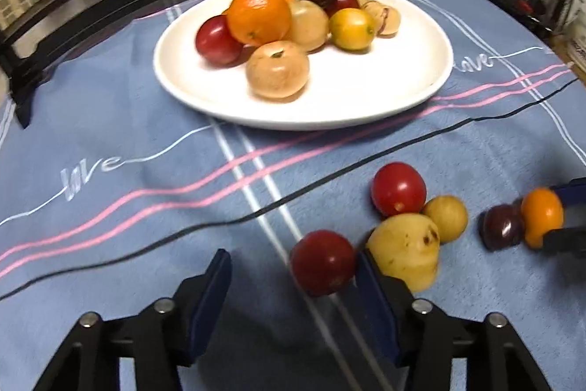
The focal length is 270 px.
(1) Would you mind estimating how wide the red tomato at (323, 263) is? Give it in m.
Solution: About 0.029 m across.
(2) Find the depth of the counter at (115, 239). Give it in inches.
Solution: It's about 5.4 in away.
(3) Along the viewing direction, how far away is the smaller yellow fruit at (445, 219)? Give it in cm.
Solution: Roughly 12.3 cm from the viewpoint.
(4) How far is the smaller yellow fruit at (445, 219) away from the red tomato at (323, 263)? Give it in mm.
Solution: 70 mm
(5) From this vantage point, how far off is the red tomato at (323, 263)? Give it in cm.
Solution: Maybe 10.9 cm.
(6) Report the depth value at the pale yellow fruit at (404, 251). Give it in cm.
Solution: 10.4 cm, roughly.
